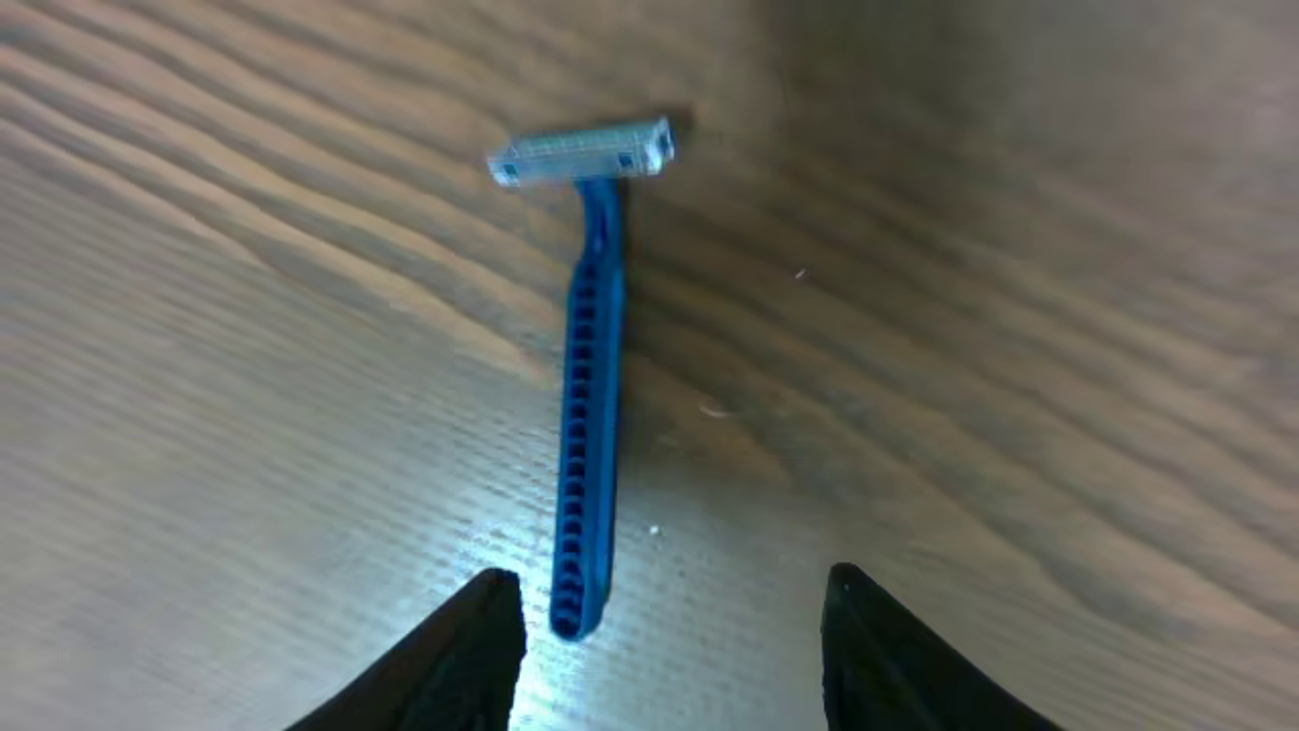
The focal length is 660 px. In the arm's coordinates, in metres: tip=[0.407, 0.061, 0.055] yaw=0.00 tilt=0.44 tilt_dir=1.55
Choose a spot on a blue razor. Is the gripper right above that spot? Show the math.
Blue razor: pixel (585, 409)
Where the gripper would land: (647, 502)
Offset right in the image: about -0.014 m
Offset up in the image: about 0.023 m
Image right, in the arm's axes = (cos(yaw), sin(yaw)) = (cos(0.00), sin(0.00)) = (1.000, 0.000)
Image up, in the arm's axes = (-sin(yaw), cos(yaw)) = (0.000, 1.000)
Move = offset right * image right + offset up * image up = -0.014 * (1.000, 0.000) + 0.023 * (0.000, 1.000) = (-0.014, 0.023) m
Goal = tip + move = (0.407, 0.061) + (-0.014, 0.023) = (0.393, 0.084) m
Length of the move = sqrt((-0.014)^2 + 0.023^2) = 0.027 m
Lined up (within 0.02 m)? 0.027 >= 0.02, so no
